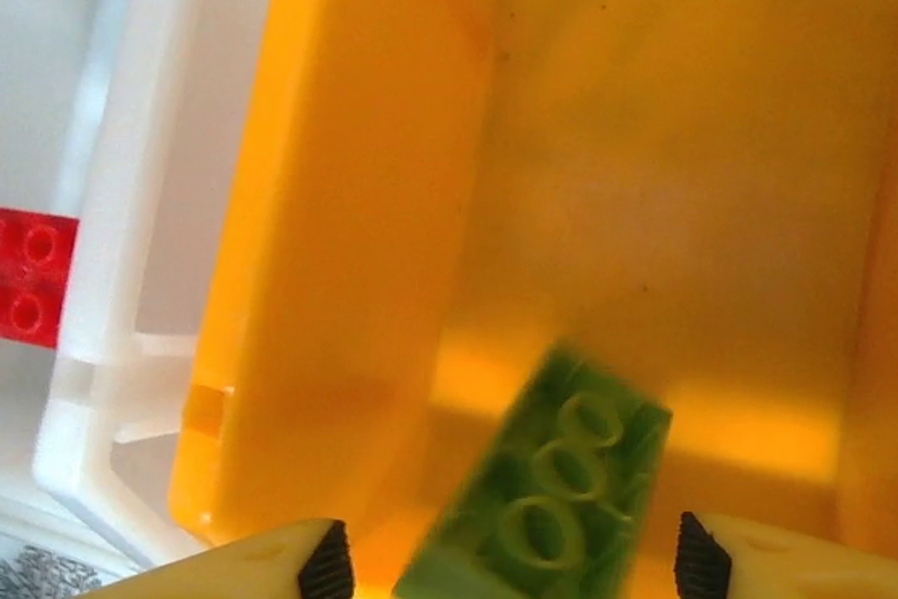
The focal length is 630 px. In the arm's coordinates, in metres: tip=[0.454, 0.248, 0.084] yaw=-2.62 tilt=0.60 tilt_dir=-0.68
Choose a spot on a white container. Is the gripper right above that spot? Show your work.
White container: pixel (78, 81)
Spot straight below the gripper: (573, 478)
Offset right in the picture ~ -0.153 m
Offset up in the picture ~ 0.119 m
Picture right, in the arm's axes = (cos(yaw), sin(yaw)) = (cos(-2.62), sin(-2.62)) = (-0.867, -0.498)
Picture up, in the arm's axes = (-sin(yaw), cos(yaw)) = (0.498, -0.867)
Move = offset right * picture right + offset up * picture up = -0.153 * (-0.867, -0.498) + 0.119 * (0.498, -0.867) = (0.192, -0.027) m
Target = tip + move = (0.454, 0.248) + (0.192, -0.027) = (0.646, 0.221) m
Distance to move = sqrt(0.192**2 + (-0.027)**2) = 0.194 m
Lined up (within 0.02 m)? 0.194 >= 0.02, so no
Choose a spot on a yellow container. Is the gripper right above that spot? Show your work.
Yellow container: pixel (707, 149)
Spot straight below the gripper: (573, 478)
Offset right in the picture ~ 0.035 m
Offset up in the picture ~ 0.078 m
Picture right, in the arm's axes = (cos(yaw), sin(yaw)) = (cos(-2.62), sin(-2.62)) = (-0.867, -0.498)
Picture up, in the arm's axes = (-sin(yaw), cos(yaw)) = (0.498, -0.867)
Move = offset right * picture right + offset up * picture up = 0.035 * (-0.867, -0.498) + 0.078 * (0.498, -0.867) = (0.008, -0.085) m
Target = tip + move = (0.454, 0.248) + (0.008, -0.085) = (0.462, 0.163) m
Distance to move = sqrt(0.008**2 + (-0.085)**2) = 0.085 m
Lined up (within 0.02 m)? 0.085 >= 0.02, so no
